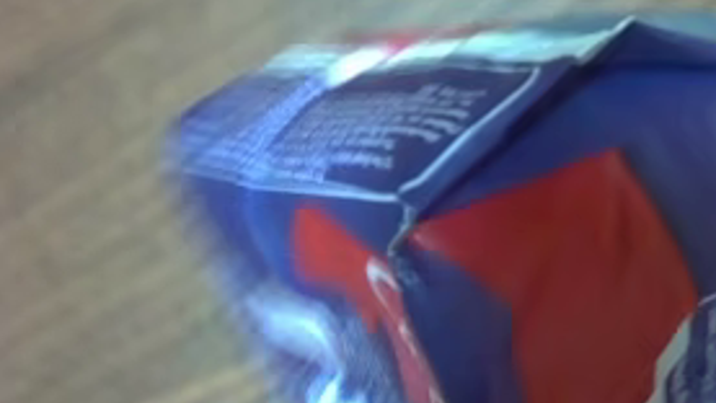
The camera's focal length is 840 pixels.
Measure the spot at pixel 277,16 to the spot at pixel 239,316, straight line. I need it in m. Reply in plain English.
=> Going straight from the spot at pixel 277,16 to the spot at pixel 239,316 covers 0.097 m.
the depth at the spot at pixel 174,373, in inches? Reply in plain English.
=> Relative to the camera, the spot at pixel 174,373 sits at a depth of 11.3 in.
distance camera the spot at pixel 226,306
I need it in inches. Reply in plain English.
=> Seen from the camera, the spot at pixel 226,306 lies at a depth of 11.1 in.
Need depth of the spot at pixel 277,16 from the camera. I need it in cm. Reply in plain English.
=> Along the camera's viewing axis, the spot at pixel 277,16 is 27.7 cm out.
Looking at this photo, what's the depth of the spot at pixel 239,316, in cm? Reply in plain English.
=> The spot at pixel 239,316 lies at roughly 28.1 cm from the camera.
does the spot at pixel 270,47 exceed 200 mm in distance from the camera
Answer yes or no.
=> yes
